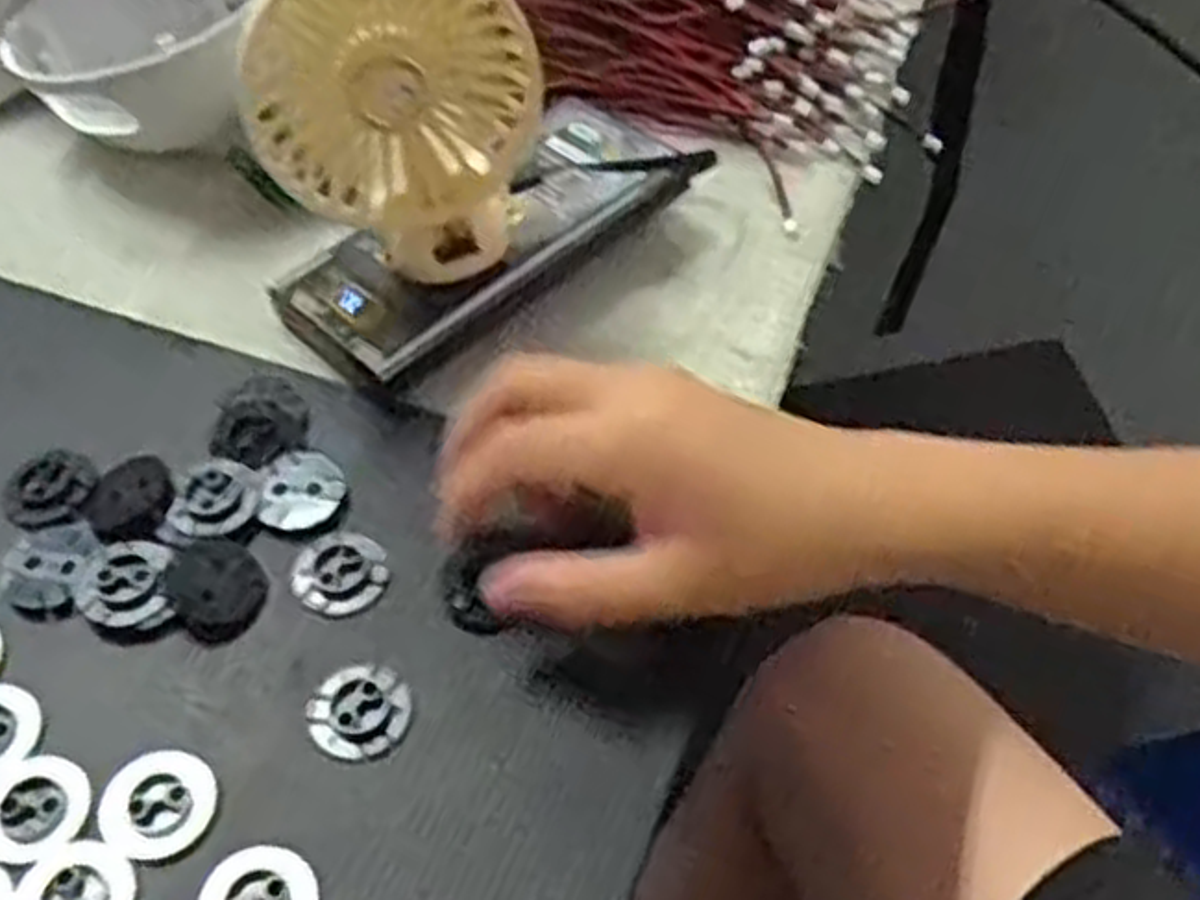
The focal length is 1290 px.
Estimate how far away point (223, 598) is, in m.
0.381
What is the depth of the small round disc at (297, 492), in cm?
40.8
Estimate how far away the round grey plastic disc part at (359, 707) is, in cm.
36.1
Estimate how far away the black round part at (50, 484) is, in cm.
40.7
